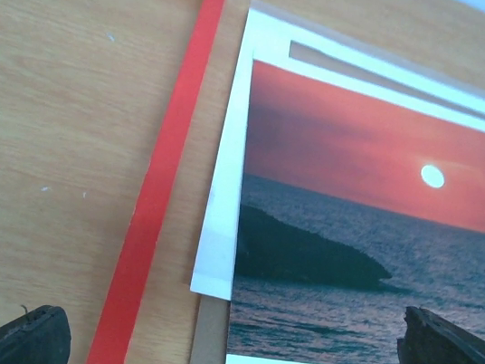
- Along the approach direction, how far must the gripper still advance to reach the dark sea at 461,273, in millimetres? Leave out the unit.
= 187
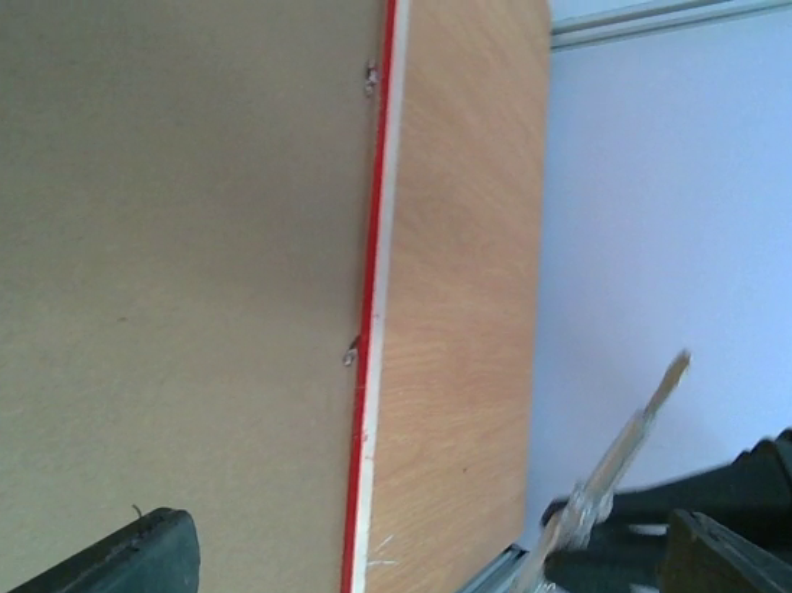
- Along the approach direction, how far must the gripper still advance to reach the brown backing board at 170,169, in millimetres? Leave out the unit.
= 157
